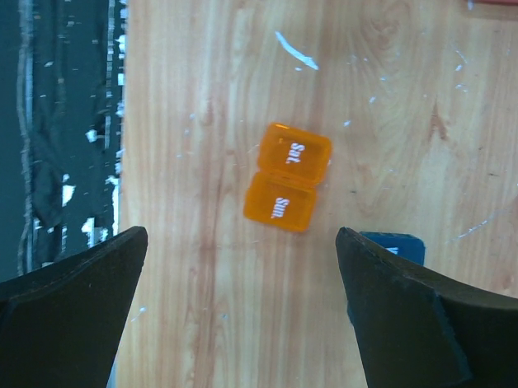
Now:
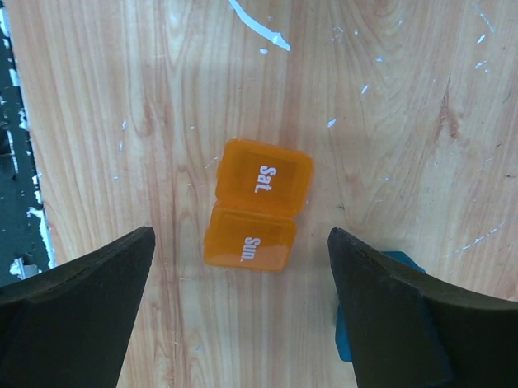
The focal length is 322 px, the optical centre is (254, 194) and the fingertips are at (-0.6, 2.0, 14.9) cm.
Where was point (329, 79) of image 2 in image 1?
[345, 91]
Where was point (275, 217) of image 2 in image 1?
[301, 184]
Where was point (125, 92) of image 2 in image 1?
[196, 92]
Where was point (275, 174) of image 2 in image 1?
[303, 150]
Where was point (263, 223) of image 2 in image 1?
[292, 188]
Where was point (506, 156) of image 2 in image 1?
[487, 158]
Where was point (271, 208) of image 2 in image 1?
[298, 177]
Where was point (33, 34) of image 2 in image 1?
[140, 50]
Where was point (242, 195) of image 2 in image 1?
[277, 165]
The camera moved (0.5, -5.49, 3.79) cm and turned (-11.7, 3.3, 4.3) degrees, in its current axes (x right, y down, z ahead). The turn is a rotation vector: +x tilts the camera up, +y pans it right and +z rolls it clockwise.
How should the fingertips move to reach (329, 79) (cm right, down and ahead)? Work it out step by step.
In image 1: (345, 91)
Lens distortion: small
Without the rotation = (345, 91) rotated by (11.7, -3.3, -4.3) degrees = (322, 8)
Parallax in y = 8 - 79 = -71 px
Pixels from centre = 8 - 194 = -186 px
Depth = (focal length * move down - pixels from centre * move ahead) / parallax = (322 * (-5.49) - (-186) * 3.79) / (-71) = (-1767.78 - (-704.94)) / (-71) = -1062.84 / (-71) = 15.0 cm
Right of the camera = (x - centre x) * depth / focal length = (329 - 254) * 15.0 / 322 = 3.5 cm
Down from the camera = (y - centre y) * depth / focal length = (79 - 194) * 15.0 / 322 = -5.4 cm
From the fingertips = (right, down, depth) - fingertips = (3.5, -5.4, 15.0) - (-0.6, 2.0, 14.9) = (4.1, -7.4, 0.1) cm
Between the fingers? no
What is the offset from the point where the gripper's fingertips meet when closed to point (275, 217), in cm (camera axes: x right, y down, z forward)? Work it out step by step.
In image 1: (301, 184)
Lens distortion: small
Without the rotation = (301, 184) rotated by (11.7, -3.3, -4.3) degrees = (280, 114)
Parallax in y = 114 - 217 = -103 px
Pixels from centre = 114 - 194 = -80 px
Depth = (focal length * move down - pixels from centre * move ahead) / parallax = (322 * (-5.49) - (-80) * 3.79) / (-103) = (-1767.78 - (-303.2)) / (-103) = -1464.58 / (-103) = 14.2 cm
Right of the camera = (x - centre x) * depth / focal length = (275 - 254) * 14.2 / 322 = 0.9 cm
Down from the camera = (y - centre y) * depth / focal length = (217 - 194) * 14.2 / 322 = 1.0 cm
From the fingertips = (right, down, depth) - fingertips = (0.9, 1.0, 14.2) - (-0.6, 2.0, 14.9) = (1.5, -1.0, -0.7) cm
Between the fingers? maybe
